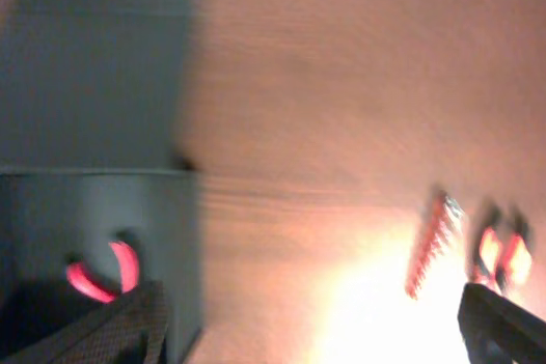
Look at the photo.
Q: If the goal is to get the container at pixel (87, 147) nearer the photo's vertical midline, should I tap its right or left side?
[A] right [B] left
A: [B]
Q: If this photo were printed as a transparency, would the red pliers at pixel (128, 267) appear on the right or left when viewed face-down?
[A] left [B] right
A: [B]
Q: In a per-half count of items, which half's total, left or right, does the red pliers at pixel (128, 267) not add to?
[A] right [B] left
A: [A]
